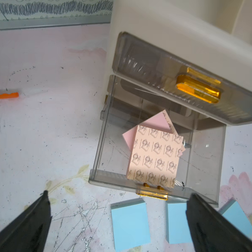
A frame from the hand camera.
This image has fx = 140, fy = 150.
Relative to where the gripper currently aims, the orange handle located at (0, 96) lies 24.4 cm to the left and 0.2 cm up.
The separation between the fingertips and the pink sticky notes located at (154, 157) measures 13.7 cm.
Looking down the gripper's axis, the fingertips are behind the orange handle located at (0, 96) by 22.0 cm.
